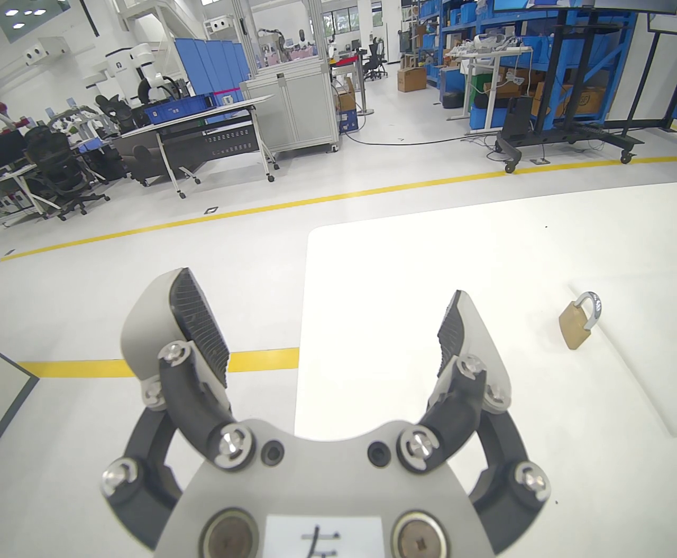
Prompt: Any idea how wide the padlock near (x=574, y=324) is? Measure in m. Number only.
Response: 0.033

